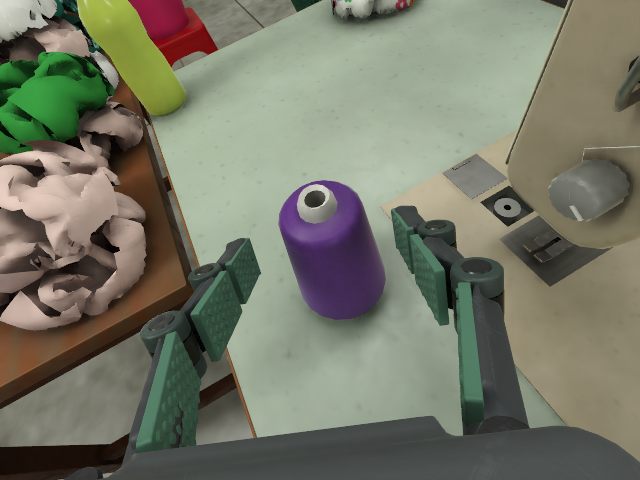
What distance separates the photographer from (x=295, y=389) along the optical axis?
23.6 centimetres

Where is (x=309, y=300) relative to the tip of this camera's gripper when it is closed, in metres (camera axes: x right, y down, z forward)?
(-0.009, 0.036, 0.063)

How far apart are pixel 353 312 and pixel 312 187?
103 mm

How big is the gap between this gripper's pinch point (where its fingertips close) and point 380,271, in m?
0.07

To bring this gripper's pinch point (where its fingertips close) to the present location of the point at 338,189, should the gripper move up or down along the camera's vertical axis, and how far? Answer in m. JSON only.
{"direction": "up", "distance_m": 0.037}

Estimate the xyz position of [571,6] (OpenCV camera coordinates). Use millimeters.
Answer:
(100, -93, 127)

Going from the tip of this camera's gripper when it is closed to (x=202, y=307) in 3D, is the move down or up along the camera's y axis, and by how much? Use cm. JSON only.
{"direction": "down", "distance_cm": 1.8}

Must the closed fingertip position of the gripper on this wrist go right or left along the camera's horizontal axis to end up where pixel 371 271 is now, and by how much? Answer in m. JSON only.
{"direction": "right", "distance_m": 0.033}

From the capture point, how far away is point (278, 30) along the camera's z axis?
0.53 metres

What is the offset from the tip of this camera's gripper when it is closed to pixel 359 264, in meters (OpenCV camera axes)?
(0.023, 0.007, 0.023)

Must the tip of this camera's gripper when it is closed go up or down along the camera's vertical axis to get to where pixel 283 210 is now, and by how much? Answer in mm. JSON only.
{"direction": "up", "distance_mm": 25}

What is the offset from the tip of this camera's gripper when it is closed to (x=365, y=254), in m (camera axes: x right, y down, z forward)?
(0.026, 0.001, 0.023)

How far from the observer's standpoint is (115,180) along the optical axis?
376 millimetres

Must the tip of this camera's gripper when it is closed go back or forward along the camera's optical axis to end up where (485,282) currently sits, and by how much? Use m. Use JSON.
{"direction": "back", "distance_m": 0.072}

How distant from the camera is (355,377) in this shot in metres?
0.23

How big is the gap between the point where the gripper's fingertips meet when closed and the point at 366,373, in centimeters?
11.3

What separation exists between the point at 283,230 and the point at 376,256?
70 mm

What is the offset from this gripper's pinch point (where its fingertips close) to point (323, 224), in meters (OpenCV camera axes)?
(0.001, -0.017, 0.001)

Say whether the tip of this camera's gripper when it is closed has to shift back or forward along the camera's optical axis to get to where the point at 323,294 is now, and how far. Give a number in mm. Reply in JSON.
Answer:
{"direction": "forward", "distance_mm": 40}

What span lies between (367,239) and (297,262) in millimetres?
44
